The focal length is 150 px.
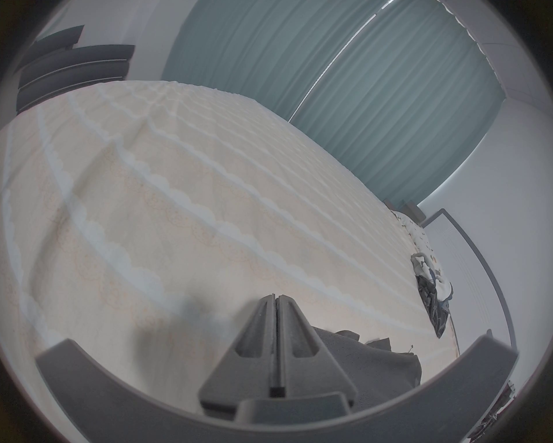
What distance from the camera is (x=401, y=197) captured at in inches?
55.11

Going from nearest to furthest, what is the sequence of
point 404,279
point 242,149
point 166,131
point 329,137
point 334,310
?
point 334,310
point 166,131
point 242,149
point 404,279
point 329,137

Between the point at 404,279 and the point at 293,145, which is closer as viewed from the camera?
the point at 404,279

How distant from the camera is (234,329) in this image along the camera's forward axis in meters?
0.088

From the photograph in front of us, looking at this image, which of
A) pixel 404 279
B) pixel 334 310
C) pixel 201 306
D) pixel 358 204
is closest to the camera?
pixel 201 306

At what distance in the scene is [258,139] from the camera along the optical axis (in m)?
0.340

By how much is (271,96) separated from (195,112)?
1237mm

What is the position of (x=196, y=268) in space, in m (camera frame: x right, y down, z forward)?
(-0.059, 0.035, 0.100)

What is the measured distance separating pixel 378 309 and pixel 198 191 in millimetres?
304

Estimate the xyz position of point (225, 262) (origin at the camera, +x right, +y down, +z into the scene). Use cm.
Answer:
(-4.1, 3.3, 11.7)

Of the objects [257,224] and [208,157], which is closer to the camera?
[257,224]

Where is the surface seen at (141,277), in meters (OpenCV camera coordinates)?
(-0.088, 0.036, 0.073)

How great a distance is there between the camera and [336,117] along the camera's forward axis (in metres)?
1.122

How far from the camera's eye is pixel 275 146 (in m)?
0.376

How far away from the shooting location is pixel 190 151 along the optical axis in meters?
0.174

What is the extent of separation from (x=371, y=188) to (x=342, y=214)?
1451 millimetres

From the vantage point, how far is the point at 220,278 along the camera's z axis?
106mm

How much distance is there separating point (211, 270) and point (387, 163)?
174.0 centimetres

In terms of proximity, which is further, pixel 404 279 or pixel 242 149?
pixel 404 279

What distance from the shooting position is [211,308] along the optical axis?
89 millimetres

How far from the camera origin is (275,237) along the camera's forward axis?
6.59 inches

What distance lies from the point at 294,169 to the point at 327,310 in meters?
0.296

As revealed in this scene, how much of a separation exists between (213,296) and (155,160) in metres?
0.156
